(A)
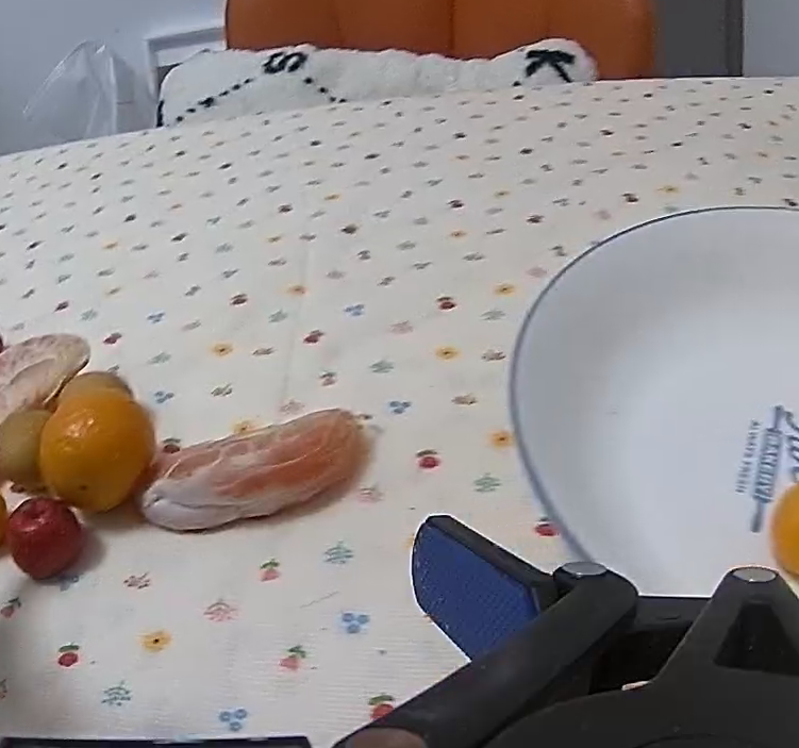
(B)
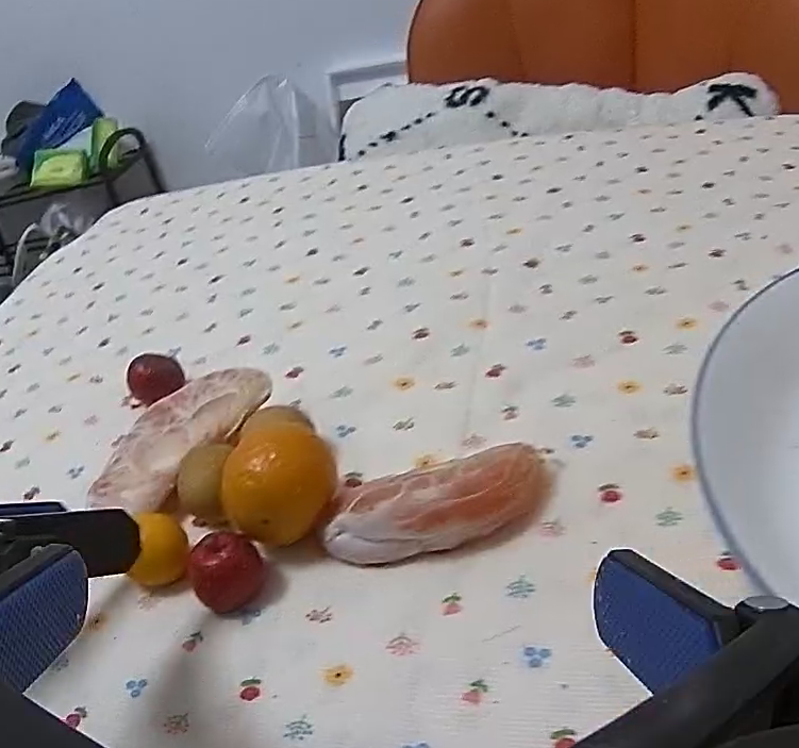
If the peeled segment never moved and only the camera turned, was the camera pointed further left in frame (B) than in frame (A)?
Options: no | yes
yes
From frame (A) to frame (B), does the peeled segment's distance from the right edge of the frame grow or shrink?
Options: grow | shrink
shrink
